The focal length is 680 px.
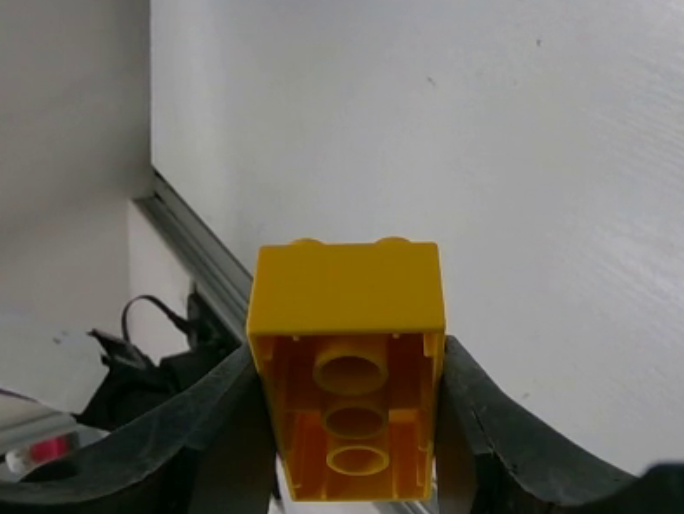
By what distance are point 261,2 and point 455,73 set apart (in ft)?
0.718

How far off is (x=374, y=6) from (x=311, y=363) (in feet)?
1.067

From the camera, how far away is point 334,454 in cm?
13.6

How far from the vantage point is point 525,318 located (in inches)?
13.66

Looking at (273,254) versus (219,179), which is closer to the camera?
(273,254)

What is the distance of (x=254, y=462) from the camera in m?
0.115

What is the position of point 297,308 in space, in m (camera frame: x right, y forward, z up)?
(-0.007, 0.114, -0.008)

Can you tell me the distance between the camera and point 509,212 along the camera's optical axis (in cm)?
34.2

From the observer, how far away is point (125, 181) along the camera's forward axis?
835 millimetres

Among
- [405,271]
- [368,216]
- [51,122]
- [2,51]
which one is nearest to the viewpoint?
[405,271]

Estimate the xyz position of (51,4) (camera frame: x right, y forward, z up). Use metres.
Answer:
(-0.290, 0.695, 0.252)

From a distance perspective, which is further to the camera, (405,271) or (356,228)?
(356,228)

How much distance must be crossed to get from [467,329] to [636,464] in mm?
117

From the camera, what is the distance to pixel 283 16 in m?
0.490

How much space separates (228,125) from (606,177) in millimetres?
385

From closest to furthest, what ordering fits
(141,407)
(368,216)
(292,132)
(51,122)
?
(368,216)
(292,132)
(141,407)
(51,122)

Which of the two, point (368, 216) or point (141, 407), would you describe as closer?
point (368, 216)

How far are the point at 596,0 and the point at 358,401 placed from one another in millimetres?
228

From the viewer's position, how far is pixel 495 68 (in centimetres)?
33.2

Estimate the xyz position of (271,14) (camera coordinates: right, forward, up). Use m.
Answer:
(-0.051, 0.504, 0.178)

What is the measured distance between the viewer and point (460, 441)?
90 mm

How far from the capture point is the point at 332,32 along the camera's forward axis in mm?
442

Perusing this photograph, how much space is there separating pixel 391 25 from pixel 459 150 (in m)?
0.088
